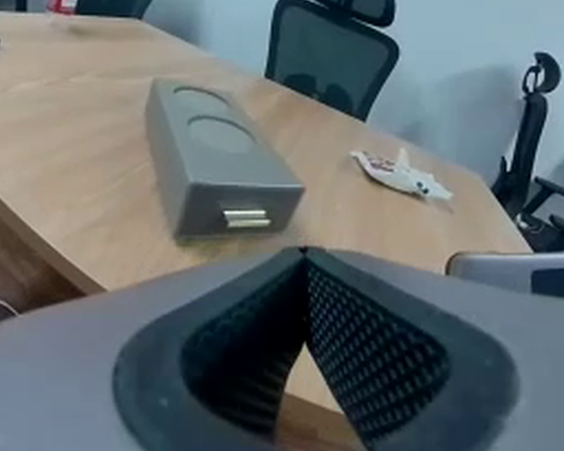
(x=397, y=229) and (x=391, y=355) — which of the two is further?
(x=397, y=229)

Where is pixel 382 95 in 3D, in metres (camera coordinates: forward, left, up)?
(1.560, -0.519, 0.637)

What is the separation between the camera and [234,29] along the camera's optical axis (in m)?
1.558

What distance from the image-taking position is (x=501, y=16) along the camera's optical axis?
1210mm

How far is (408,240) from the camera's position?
467 mm

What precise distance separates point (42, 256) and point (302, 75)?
3.522ft

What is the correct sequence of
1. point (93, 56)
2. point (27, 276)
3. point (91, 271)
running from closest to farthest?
point (91, 271)
point (93, 56)
point (27, 276)

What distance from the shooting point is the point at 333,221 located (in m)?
0.440

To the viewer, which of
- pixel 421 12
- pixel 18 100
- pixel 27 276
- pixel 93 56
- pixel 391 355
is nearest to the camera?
pixel 391 355

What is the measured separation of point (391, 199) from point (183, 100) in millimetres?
367

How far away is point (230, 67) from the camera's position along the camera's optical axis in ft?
2.824

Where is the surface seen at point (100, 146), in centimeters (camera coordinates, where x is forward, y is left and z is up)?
(35.9, 21.4, 8.0)

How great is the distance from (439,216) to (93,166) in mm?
532

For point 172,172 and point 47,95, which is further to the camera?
point 47,95

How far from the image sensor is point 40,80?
40.0 centimetres

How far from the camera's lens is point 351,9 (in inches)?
41.55

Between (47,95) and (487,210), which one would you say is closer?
(47,95)

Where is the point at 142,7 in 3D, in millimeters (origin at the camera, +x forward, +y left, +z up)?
(1168, 639, 898)

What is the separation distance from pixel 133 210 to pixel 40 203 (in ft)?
0.274

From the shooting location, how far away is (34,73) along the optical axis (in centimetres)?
40.1

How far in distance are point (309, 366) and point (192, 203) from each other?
0.156m

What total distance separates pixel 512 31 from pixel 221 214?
1755mm

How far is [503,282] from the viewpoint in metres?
0.164
